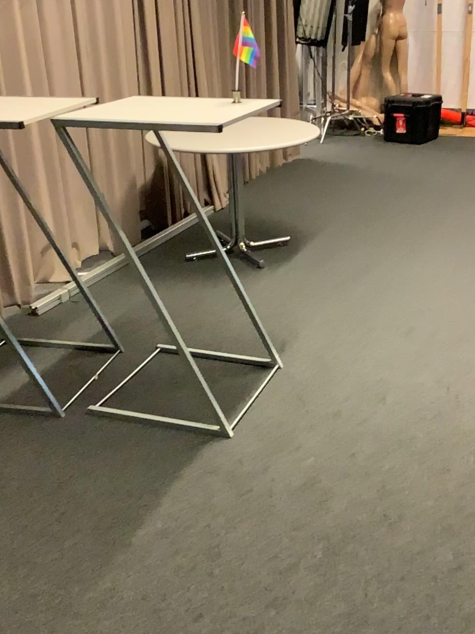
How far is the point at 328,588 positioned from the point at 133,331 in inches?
73.6

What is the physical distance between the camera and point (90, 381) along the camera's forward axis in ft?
10.4

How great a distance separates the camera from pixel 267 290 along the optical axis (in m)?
4.06

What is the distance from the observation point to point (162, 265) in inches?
176

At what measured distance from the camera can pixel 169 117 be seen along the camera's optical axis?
2784mm

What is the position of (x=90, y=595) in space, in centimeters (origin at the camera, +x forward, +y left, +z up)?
(206, 39, -74)

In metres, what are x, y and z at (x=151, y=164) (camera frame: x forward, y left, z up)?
(4.88, 0.54, 0.96)

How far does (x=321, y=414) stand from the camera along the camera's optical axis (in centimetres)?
288

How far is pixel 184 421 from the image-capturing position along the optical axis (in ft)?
9.42

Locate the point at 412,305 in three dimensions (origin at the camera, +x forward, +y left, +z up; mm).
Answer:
(3793, -868, 56)

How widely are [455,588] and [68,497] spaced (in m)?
1.21

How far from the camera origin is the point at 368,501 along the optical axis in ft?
7.82

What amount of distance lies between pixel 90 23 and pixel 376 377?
2.53 meters

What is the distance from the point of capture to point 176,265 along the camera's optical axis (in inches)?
176

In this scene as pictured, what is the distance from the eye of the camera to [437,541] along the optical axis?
2192 millimetres

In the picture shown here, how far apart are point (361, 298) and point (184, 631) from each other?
2.29 metres

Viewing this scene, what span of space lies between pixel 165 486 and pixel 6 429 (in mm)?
733
